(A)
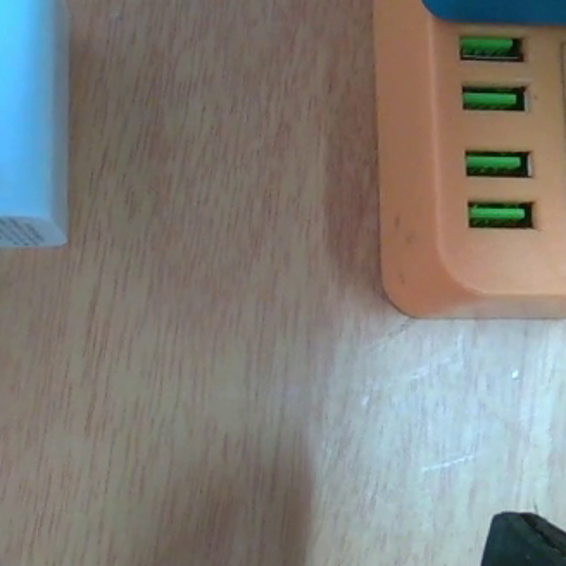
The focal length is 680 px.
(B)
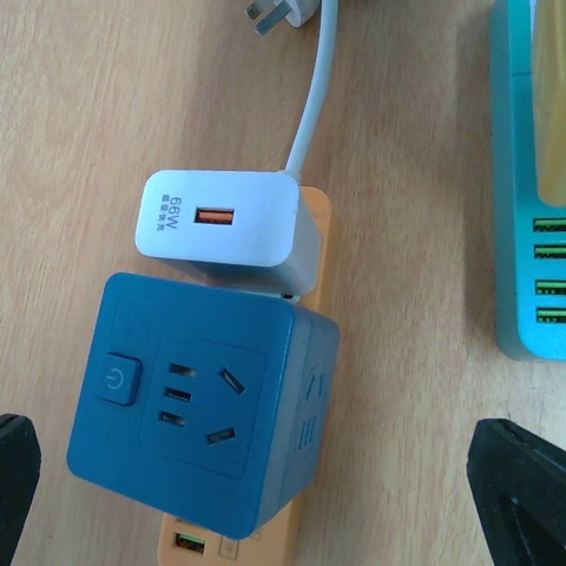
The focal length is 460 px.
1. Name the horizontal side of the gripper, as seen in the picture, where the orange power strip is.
left
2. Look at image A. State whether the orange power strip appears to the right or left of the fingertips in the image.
right
